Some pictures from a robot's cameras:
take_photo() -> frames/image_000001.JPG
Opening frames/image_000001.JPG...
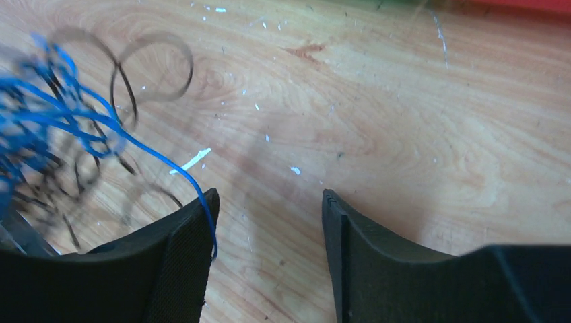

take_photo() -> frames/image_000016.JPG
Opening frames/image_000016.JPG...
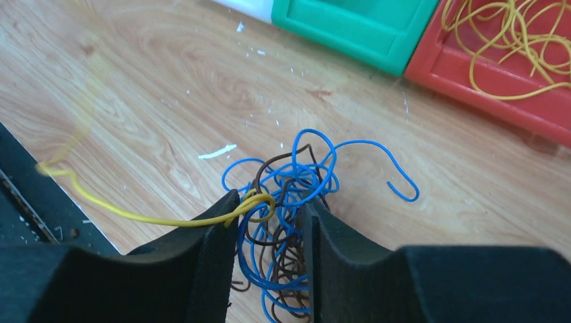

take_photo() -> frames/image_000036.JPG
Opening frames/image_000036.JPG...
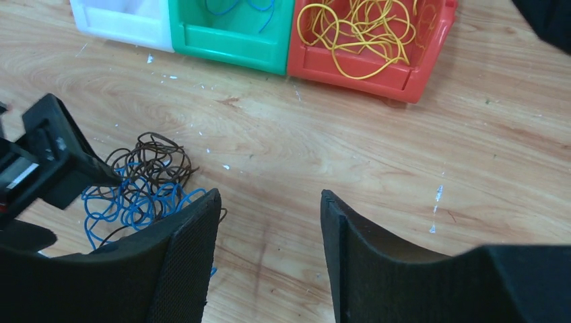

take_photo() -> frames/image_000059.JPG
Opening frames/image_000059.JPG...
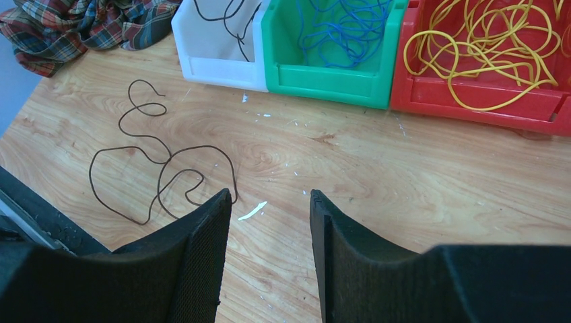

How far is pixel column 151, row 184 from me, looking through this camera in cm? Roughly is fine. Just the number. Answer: 35
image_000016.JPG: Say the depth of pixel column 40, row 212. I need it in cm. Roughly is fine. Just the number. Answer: 27
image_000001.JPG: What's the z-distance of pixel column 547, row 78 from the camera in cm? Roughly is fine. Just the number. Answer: 13
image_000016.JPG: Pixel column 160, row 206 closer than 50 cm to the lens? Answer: yes
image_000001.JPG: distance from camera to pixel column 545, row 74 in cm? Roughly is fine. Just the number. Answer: 13
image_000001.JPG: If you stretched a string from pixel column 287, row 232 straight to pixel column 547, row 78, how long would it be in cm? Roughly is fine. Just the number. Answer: 14
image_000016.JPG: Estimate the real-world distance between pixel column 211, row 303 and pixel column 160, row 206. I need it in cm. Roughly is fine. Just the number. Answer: 16
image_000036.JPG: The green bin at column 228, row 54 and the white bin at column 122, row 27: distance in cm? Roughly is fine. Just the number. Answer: 12
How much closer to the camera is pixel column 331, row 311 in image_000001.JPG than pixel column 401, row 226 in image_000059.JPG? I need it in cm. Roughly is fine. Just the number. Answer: 9
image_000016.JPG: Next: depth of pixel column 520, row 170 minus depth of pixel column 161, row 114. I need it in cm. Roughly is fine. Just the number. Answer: -7
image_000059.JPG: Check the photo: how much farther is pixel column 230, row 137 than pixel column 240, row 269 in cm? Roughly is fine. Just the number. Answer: 6
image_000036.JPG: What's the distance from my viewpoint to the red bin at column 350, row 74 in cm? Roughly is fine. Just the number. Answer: 25
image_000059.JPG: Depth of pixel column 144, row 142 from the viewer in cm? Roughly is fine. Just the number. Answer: 38
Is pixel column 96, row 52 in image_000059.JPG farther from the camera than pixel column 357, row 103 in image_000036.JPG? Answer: yes
